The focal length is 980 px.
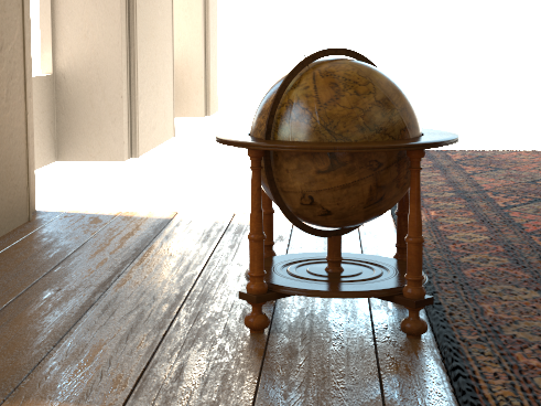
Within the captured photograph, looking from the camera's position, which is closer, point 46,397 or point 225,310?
point 46,397

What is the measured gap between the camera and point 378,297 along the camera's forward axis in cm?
511

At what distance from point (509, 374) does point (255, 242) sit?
1.35 metres

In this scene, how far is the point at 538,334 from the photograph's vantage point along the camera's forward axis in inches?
198

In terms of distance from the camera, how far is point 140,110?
13105mm

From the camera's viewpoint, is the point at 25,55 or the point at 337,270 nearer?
the point at 337,270

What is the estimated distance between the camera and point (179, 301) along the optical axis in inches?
222

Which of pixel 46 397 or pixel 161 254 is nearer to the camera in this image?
pixel 46 397

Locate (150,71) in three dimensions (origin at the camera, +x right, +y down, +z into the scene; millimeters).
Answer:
(-1710, -1880, 13799)

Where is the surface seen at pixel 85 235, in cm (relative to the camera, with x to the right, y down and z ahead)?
(-145, 26, 759)

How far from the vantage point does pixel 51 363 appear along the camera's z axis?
4.52 meters

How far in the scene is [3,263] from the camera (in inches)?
260

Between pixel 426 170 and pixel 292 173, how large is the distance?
663cm

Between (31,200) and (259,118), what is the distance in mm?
3778

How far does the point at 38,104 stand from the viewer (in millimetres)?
11717

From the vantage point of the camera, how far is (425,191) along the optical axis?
979cm

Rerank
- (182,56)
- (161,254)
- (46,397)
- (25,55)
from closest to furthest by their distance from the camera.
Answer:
(46,397) → (161,254) → (25,55) → (182,56)

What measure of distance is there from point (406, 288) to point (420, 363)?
0.48m

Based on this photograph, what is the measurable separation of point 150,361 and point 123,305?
0.99 m

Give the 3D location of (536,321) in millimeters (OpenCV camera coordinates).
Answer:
(1354, 603, 5264)

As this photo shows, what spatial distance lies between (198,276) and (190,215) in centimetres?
223

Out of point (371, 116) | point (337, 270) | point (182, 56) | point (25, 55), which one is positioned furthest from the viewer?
point (182, 56)

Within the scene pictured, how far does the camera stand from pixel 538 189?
32.5 feet
